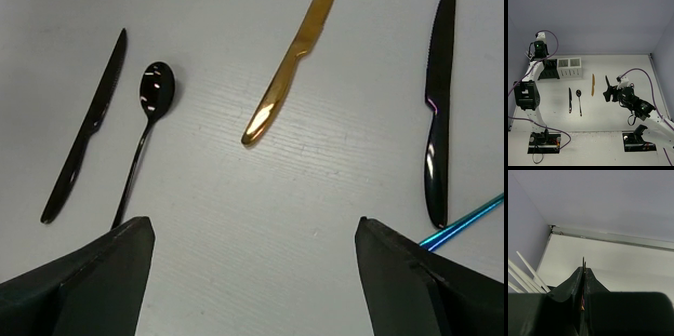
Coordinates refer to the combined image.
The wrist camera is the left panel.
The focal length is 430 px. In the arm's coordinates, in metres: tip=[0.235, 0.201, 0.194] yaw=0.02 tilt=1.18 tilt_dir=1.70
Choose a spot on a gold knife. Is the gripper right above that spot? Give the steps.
Gold knife: at (293, 56)
Where the gripper would land: (322, 270)
Offset right in the image ~ -0.016 m
Offset up in the image ~ 0.188 m
Image right, in the arm's axes = (cos(yaw), sin(yaw)) = (cos(0.02), sin(0.02)) = (1.000, 0.020)
Image up, in the arm's axes = (-sin(yaw), cos(yaw)) = (-0.020, 1.000)
Move = offset right * image right + offset up * image up = -0.016 * (1.000, 0.020) + 0.188 * (-0.020, 1.000) = (-0.020, 0.188) m
Goal = tip + move = (0.235, 0.201) + (-0.020, 0.188) = (0.215, 0.389) m
Length of the move = sqrt((-0.020)**2 + 0.188**2) = 0.189 m
Lined up (within 0.02 m)? 0.189 >= 0.02, so no
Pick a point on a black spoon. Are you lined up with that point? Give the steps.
Black spoon: at (153, 118)
Where the gripper would land: (322, 270)
Offset right in the image ~ -0.151 m
Offset up in the image ~ 0.143 m
Image right, in the arm's axes = (cos(yaw), sin(yaw)) = (cos(0.02), sin(0.02)) = (1.000, 0.020)
Image up, in the arm's axes = (-sin(yaw), cos(yaw)) = (-0.020, 1.000)
Move = offset right * image right + offset up * image up = -0.151 * (1.000, 0.020) + 0.143 * (-0.020, 1.000) = (-0.154, 0.140) m
Goal = tip + move = (0.235, 0.201) + (-0.154, 0.140) = (0.081, 0.341) m
Length of the move = sqrt((-0.154)**2 + 0.140**2) = 0.208 m
Lined up (within 0.02 m)? 0.208 >= 0.02, so no
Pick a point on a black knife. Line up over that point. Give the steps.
Black knife: at (88, 132)
Where the gripper would land: (322, 270)
Offset right in the image ~ -0.224 m
Offset up in the image ~ 0.138 m
Image right, in the arm's axes = (cos(yaw), sin(yaw)) = (cos(0.02), sin(0.02)) = (1.000, 0.020)
Image up, in the arm's axes = (-sin(yaw), cos(yaw)) = (-0.020, 1.000)
Move = offset right * image right + offset up * image up = -0.224 * (1.000, 0.020) + 0.138 * (-0.020, 1.000) = (-0.227, 0.134) m
Goal = tip + move = (0.235, 0.201) + (-0.227, 0.134) = (0.008, 0.335) m
Length of the move = sqrt((-0.227)**2 + 0.134**2) = 0.264 m
Lined up before moving (within 0.02 m)? 0.264 >= 0.02, so no
